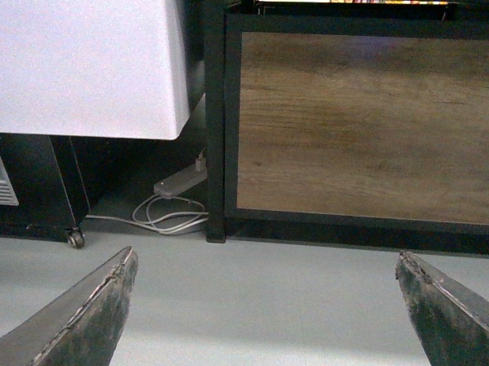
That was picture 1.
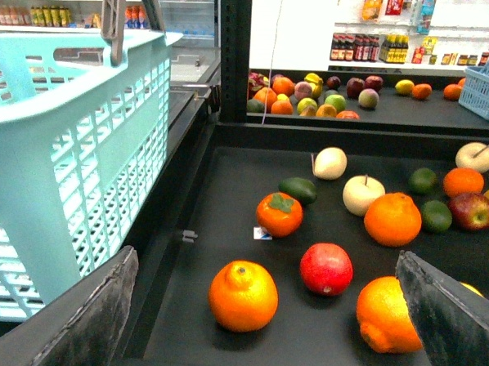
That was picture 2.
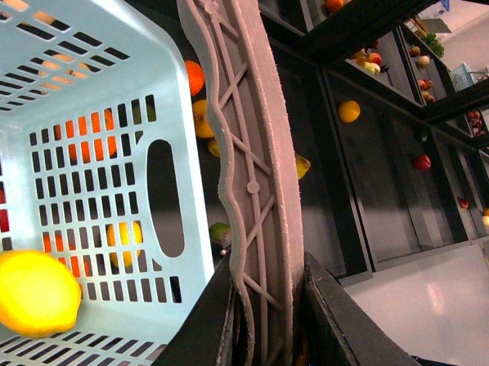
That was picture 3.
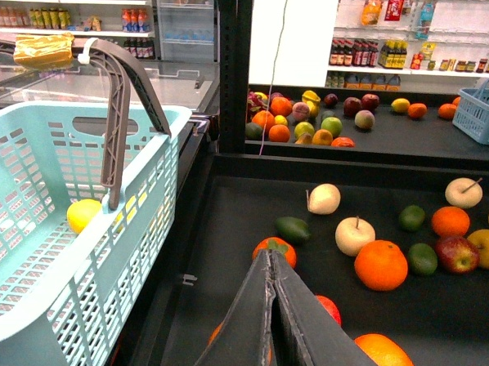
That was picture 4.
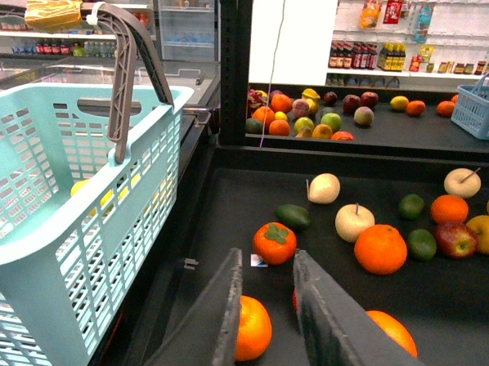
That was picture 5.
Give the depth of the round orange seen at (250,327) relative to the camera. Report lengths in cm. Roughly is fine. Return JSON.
{"value_cm": 46}
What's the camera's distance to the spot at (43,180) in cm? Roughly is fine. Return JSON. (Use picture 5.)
{"value_cm": 53}
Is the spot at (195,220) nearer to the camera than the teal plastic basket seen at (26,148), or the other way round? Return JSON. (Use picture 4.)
{"value": "teal plastic basket seen at (26,148)"}
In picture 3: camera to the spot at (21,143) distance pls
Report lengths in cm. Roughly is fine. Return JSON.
{"value_cm": 32}
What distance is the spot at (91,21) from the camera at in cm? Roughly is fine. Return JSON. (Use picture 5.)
{"value_cm": 27}
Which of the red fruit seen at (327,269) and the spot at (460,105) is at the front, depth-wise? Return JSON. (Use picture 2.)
{"value": "red fruit seen at (327,269)"}
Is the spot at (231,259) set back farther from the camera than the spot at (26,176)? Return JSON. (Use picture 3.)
{"value": false}
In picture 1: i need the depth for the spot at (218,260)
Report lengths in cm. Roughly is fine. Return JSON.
{"value_cm": 83}
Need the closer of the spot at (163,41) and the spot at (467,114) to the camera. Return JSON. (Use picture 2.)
{"value": "spot at (163,41)"}
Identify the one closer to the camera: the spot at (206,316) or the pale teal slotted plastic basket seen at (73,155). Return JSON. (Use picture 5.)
{"value": "spot at (206,316)"}
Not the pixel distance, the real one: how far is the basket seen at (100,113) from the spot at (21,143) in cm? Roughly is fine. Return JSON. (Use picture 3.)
{"value_cm": 10}
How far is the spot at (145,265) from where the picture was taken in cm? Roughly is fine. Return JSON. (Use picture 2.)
{"value_cm": 46}
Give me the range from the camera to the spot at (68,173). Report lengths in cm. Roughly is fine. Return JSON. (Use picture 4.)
{"value_cm": 54}
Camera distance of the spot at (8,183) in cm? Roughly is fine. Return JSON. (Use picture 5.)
{"value_cm": 46}
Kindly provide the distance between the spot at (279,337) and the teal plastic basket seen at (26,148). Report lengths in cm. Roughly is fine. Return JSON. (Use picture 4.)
{"value_cm": 55}
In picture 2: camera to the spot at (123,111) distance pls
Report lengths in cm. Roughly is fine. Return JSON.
{"value_cm": 31}
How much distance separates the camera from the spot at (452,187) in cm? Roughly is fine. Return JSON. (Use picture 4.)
{"value_cm": 90}
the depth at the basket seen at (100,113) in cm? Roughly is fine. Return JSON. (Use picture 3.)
{"value_cm": 29}
